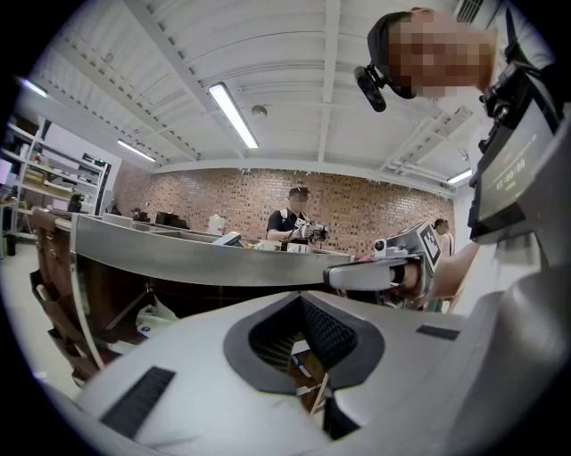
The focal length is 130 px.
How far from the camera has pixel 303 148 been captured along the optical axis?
2.213 m

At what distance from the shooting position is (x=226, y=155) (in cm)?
259.3

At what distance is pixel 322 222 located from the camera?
7.432ft

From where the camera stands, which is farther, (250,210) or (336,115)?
(250,210)

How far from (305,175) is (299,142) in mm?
601

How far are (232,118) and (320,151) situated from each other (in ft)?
4.762

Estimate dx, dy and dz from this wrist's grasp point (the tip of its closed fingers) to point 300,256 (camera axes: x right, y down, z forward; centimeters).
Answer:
(1.2, 1.4, 20.6)

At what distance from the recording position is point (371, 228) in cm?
214.2

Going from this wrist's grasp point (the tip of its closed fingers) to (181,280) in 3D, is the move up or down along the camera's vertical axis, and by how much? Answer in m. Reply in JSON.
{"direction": "down", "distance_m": 0.043}

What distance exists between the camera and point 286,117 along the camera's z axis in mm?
1562

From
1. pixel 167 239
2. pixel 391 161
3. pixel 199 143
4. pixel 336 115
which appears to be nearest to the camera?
pixel 167 239

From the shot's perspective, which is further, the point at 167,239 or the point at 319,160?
the point at 319,160

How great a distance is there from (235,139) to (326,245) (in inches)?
99.48

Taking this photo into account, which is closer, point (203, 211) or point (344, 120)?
point (344, 120)

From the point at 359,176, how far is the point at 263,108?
6.313 feet

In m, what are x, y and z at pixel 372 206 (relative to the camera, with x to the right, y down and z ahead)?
(1.444, -0.390, 2.186)

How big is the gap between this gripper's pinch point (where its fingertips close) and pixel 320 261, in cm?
24.8

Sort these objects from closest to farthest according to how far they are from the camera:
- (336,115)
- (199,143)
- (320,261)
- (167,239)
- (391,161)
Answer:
1. (167,239)
2. (320,261)
3. (336,115)
4. (391,161)
5. (199,143)

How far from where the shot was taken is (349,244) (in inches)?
85.00

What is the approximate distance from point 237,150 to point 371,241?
2992 millimetres

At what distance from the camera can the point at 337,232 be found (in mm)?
2211

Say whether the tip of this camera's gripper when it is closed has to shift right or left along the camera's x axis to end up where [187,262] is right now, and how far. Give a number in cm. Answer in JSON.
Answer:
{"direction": "left", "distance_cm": 19.3}

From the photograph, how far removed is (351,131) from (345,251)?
188.9cm

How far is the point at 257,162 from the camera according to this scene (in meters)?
2.518

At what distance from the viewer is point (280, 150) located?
2.351 metres

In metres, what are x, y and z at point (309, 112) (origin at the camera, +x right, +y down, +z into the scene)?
(0.228, -1.521, 1.442)

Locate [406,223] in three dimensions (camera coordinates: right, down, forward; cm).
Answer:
(212.8, -8.9, 205.8)
